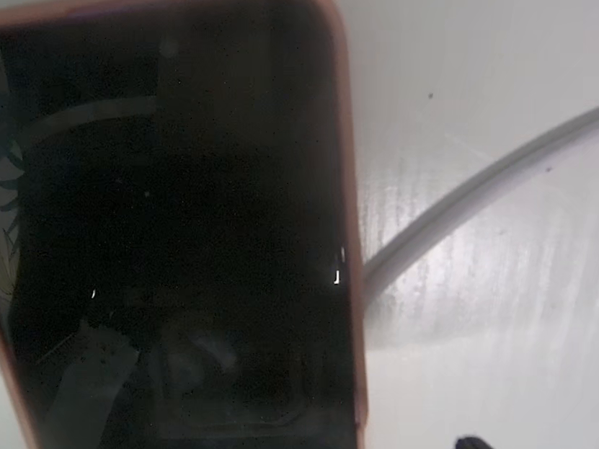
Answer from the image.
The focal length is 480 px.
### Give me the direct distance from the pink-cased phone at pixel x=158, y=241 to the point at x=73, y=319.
0.9 inches

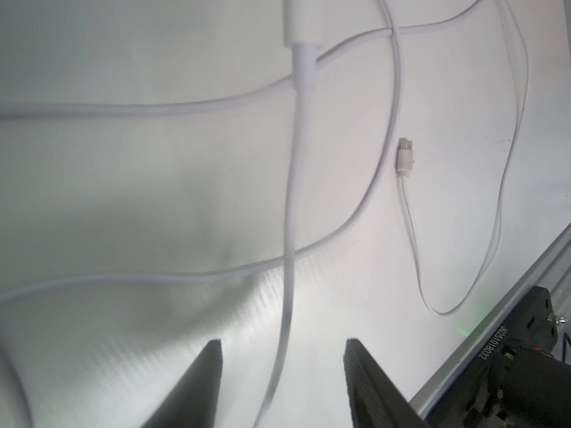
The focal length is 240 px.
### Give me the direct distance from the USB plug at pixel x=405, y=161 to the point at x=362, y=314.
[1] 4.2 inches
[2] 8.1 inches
1

